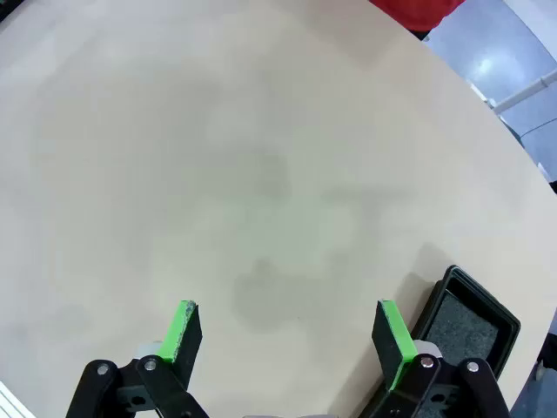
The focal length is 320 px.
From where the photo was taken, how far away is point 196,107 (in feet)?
0.861

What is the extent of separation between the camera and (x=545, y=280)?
304 millimetres

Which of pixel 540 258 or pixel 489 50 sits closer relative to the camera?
pixel 540 258

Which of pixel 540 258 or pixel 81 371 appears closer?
pixel 81 371

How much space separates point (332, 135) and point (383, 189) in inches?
2.70

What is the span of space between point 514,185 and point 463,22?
5.005 feet

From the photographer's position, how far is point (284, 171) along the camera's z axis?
266 mm

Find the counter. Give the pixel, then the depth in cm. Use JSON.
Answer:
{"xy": [262, 157], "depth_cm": 26.5}

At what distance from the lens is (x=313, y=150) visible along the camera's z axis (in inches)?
10.75

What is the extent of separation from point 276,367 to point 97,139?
0.251 metres

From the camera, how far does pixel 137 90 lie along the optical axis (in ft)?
0.839

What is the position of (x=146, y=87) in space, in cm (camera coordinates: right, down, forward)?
(-12.4, -11.9, 25.8)

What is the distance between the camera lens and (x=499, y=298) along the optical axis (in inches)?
11.23

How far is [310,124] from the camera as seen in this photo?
0.277 m

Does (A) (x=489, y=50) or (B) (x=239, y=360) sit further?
(A) (x=489, y=50)

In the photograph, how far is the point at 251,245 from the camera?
252 mm

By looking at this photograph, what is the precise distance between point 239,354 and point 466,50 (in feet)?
5.371

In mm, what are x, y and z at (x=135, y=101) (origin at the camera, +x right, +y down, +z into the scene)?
(-133, -104, 254)
